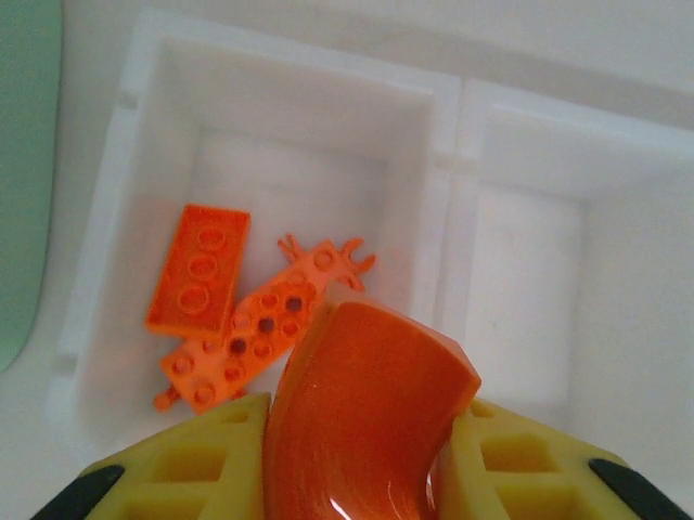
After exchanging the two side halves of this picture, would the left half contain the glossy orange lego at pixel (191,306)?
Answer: No.
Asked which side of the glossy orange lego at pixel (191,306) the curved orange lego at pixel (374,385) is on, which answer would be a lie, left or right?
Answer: Left.
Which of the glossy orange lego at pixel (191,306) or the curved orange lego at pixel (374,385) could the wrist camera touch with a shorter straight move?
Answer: The curved orange lego.
